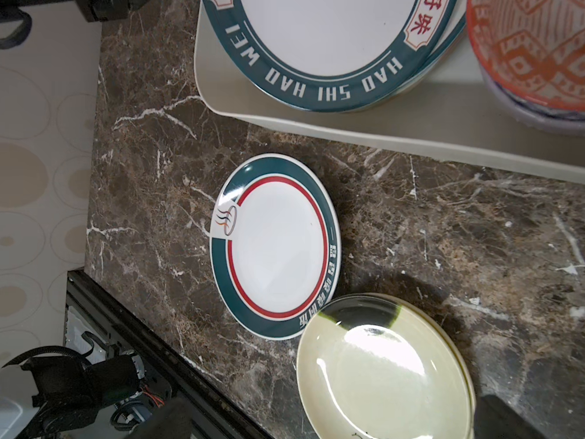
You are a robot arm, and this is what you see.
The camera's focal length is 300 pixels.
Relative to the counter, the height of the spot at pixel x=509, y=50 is 5.4 centimeters.
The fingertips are 17.0 centimeters off the counter.
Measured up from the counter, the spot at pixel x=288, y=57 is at 5.9 centimeters.
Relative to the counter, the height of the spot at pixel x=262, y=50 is 6.8 centimeters.
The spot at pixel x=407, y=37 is 3.9 centimeters above the counter.
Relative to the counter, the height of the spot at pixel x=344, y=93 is 4.5 centimeters.
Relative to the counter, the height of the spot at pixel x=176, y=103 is 0.0 centimeters.
